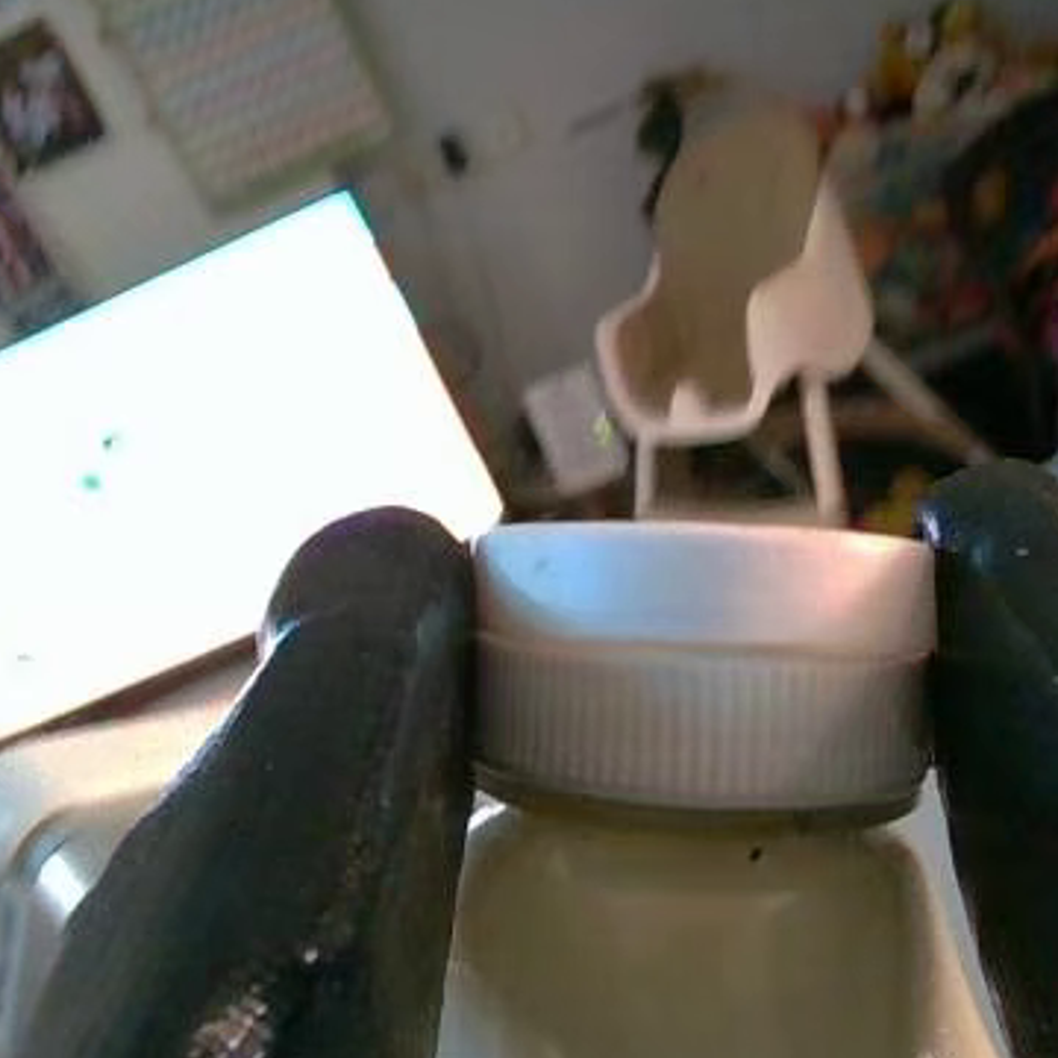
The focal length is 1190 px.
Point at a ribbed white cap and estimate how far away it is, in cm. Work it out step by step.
Pixel: (700, 645)
Edges: (476, 661), (920, 676)
Size in the image = √((920 - 476)² + (676 - 661)²) = 444 px
Actual size ≈ 3.3 cm
Depth = focal length × actual size / size in the image = 1190 × 3.3 / 444 = 8.8 cm
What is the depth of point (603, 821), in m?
0.09
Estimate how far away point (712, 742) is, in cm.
8.5
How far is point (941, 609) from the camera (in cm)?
9.1
